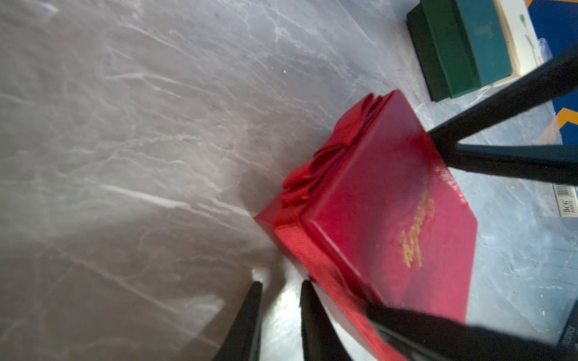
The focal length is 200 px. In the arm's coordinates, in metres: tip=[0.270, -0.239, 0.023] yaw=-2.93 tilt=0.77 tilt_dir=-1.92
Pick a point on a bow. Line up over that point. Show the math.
Bow: at (332, 149)
Spot straight below the gripper: (274, 285)
Error right in the picture ≈ 0.003 m
Error up in the picture ≈ 0.056 m
Picture right, in the arm's axes = (cos(yaw), sin(yaw)) = (cos(-2.93), sin(-2.93)) = (-0.978, -0.210)
Picture up, in the arm's axes = (-sin(yaw), cos(yaw)) = (0.210, -0.978)
Move = error right · picture right + error up · picture up = 0.003 · (-0.978, -0.210) + 0.056 · (0.210, -0.978) = (0.009, -0.055) m
Goal = tip + move = (0.270, -0.239) + (0.009, -0.055) = (0.279, -0.294) m
Distance to move = √(0.009² + (-0.055)²) = 0.056 m
Lined up before the move (within 0.02 m)? 0.056 ≥ 0.02, so no
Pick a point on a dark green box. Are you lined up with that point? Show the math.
Dark green box: at (454, 46)
Spot straight below the gripper: (274, 285)
Error right in the picture ≈ 0.144 m
Error up in the picture ≈ 0.158 m
Picture right, in the arm's axes = (cos(yaw), sin(yaw)) = (cos(-2.93), sin(-2.93)) = (-0.978, -0.210)
Picture up, in the arm's axes = (-sin(yaw), cos(yaw)) = (0.210, -0.978)
Move = error right · picture right + error up · picture up = 0.144 · (-0.978, -0.210) + 0.158 · (0.210, -0.978) = (-0.108, -0.185) m
Goal = tip + move = (0.270, -0.239) + (-0.108, -0.185) = (0.162, -0.424) m
Distance to move = √((-0.108)² + (-0.185)²) = 0.214 m
Lined up (within 0.02 m)? 0.214 ≥ 0.02, so no
